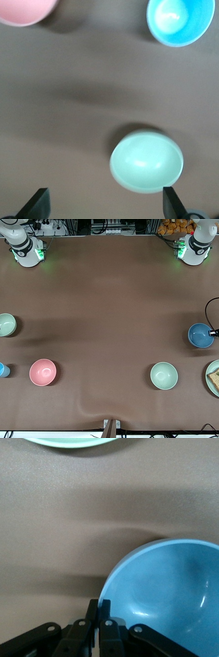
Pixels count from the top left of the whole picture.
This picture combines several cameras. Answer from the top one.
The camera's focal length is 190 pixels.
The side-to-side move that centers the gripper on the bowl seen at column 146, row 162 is 0.07 meters right.
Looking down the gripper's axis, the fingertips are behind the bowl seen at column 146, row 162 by 0.23 meters.
